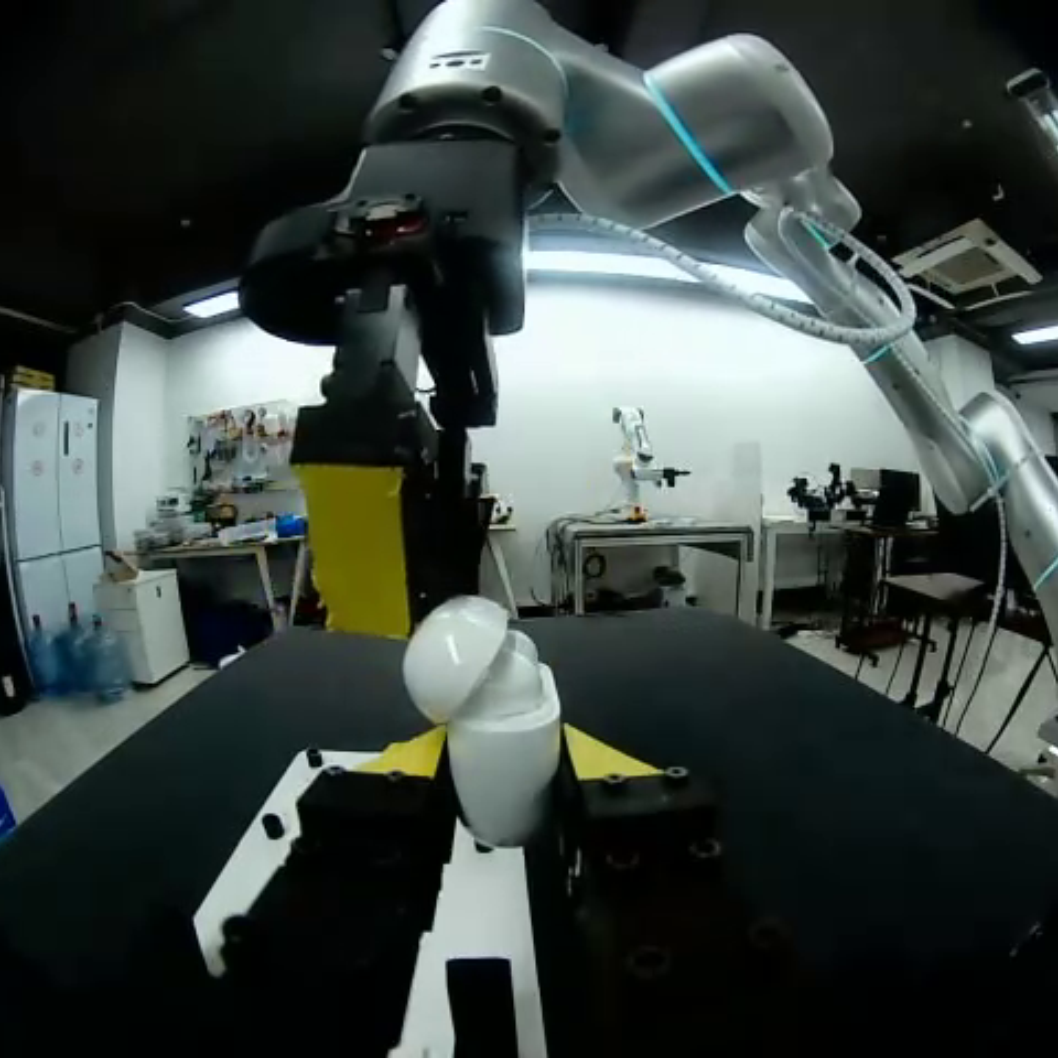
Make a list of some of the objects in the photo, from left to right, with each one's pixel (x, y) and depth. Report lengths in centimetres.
- white cabinet: [144, 611], 195.0 cm
- black monitor: [898, 497], 196.4 cm

